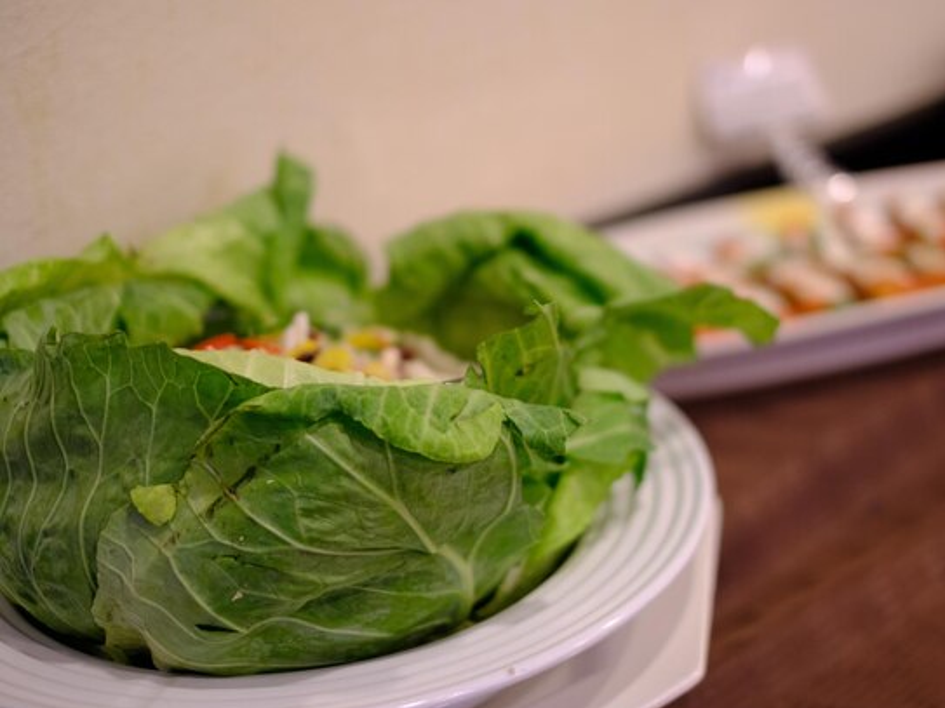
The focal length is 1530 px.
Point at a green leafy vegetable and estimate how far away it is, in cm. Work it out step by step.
Location: (317, 536)
Edge pixels: (94, 609), (516, 470)
Size in pixels = sqrt((516 - 94)**2 + (609 - 470)**2) = 444 px
Actual size ~ 16.0 cm
Depth = focal length * actual size / size in pixels = 1530 * 16.0 / 444 = 55.1 cm
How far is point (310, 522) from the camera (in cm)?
54.5
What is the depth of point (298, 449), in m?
0.532
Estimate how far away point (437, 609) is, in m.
0.599
